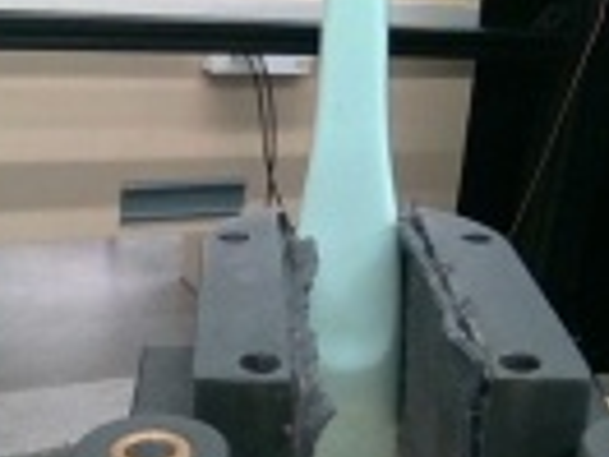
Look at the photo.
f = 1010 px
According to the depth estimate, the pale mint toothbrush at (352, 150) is 11 cm from the camera.
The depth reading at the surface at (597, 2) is 140 cm.
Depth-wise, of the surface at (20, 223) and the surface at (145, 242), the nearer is the surface at (20, 223).
